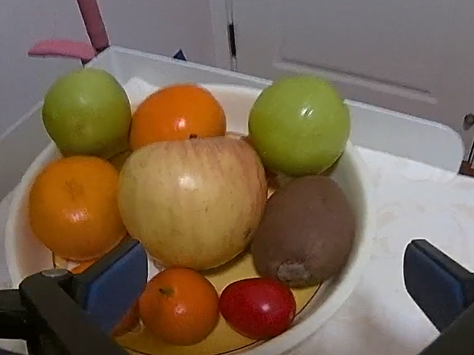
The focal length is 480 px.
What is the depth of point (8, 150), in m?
0.283
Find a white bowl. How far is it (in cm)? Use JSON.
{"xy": [356, 189], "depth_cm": 25.4}
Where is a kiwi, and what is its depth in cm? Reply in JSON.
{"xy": [305, 230], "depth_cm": 22.1}
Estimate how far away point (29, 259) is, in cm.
22.4
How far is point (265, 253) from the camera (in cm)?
22.0
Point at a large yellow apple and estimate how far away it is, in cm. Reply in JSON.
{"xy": [193, 201], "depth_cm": 20.1}
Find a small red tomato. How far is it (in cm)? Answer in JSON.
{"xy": [258, 307], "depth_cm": 20.0}
